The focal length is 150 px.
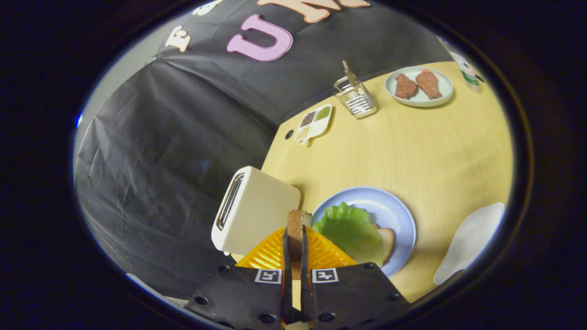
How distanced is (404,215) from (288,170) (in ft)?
1.248

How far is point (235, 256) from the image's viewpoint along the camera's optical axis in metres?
0.451

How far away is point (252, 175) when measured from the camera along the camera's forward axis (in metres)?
0.294

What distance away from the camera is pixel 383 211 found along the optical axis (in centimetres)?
20.2

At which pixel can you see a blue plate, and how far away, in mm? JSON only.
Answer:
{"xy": [394, 215], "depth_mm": 183}

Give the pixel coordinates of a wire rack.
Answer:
[356,97]

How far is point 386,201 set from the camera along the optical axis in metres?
0.203

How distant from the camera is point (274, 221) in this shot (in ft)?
1.008

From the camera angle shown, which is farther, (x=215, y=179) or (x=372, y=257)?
(x=215, y=179)

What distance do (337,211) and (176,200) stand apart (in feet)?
2.466

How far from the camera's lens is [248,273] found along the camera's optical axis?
0.059 meters

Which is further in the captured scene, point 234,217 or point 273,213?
point 273,213

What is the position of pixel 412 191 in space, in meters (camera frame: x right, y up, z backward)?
(0.186, -0.038, -0.187)

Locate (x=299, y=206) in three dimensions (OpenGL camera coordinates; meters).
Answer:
(0.005, -0.104, -0.367)

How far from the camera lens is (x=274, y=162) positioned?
24.16 inches

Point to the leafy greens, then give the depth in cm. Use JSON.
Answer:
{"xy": [351, 231], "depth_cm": 19.9}

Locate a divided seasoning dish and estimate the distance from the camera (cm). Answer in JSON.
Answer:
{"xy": [313, 123], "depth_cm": 50.3}

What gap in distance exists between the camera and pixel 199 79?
63.5 centimetres

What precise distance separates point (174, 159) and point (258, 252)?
2.598 ft

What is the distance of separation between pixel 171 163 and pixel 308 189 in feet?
2.320

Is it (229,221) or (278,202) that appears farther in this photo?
(278,202)

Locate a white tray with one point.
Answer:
(469, 241)

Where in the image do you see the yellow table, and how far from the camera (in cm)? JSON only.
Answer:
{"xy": [413, 156], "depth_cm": 21.2}
